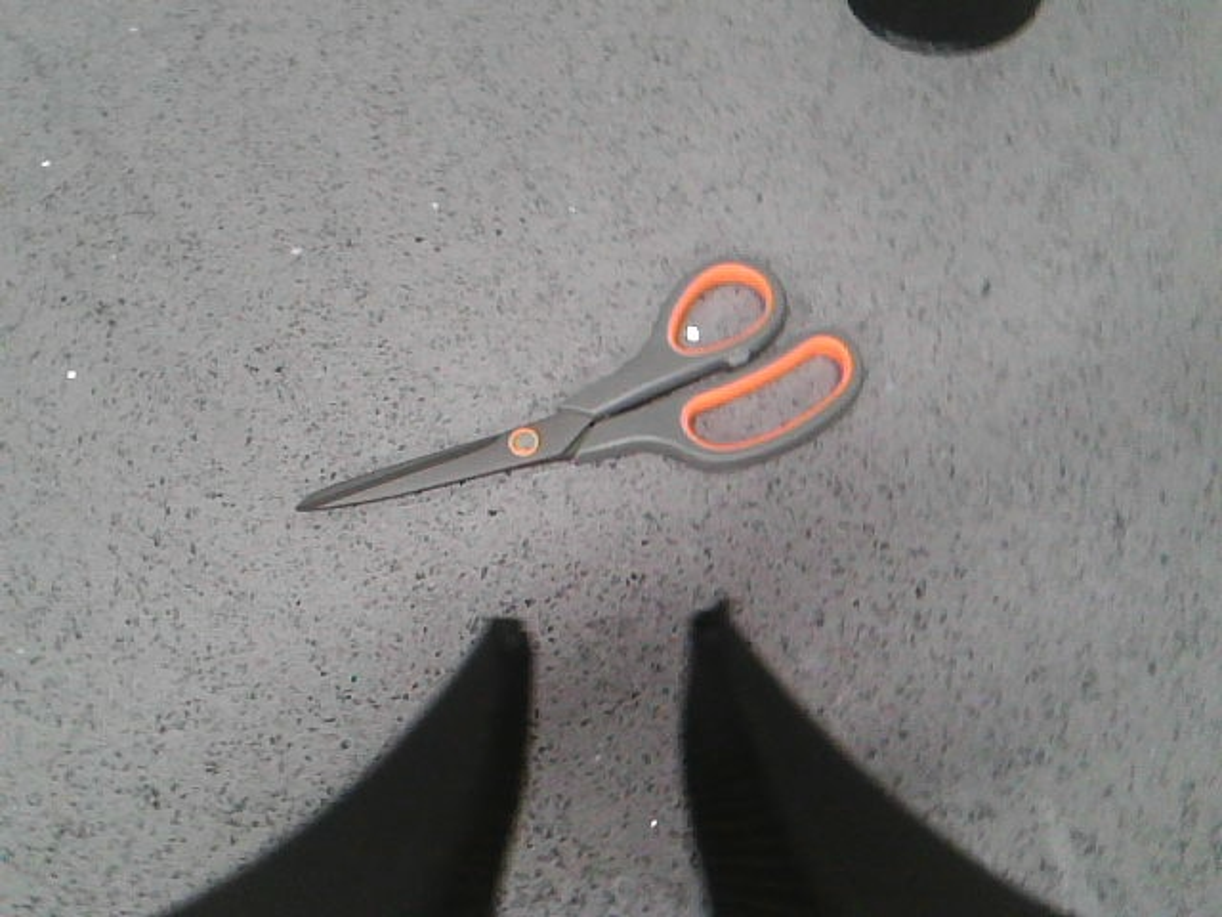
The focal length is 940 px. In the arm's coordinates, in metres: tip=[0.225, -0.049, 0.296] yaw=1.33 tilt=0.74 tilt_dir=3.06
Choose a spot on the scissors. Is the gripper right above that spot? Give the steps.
Scissors: pixel (634, 411)
Going straight down, the gripper lands at: (671, 748)
Error right in the picture ≈ -0.013 m
Error up in the picture ≈ 0.110 m
Picture right, in the arm's axes = (cos(yaw), sin(yaw)) = (cos(1.33), sin(1.33)) = (0.238, 0.971)
Picture up, in the arm's axes = (-sin(yaw), cos(yaw)) = (-0.971, 0.238)
Move = error right × picture right + error up × picture up = -0.013 × (0.238, 0.971) + 0.110 × (-0.971, 0.238) = (-0.110, 0.014) m
Target = tip + move = (0.225, -0.049) + (-0.110, 0.014) = (0.115, -0.035) m
Length of the move = √((-0.110)² + 0.014²) = 0.111 m
Lined up (within 0.02 m)? 0.111 ≥ 0.02, so no
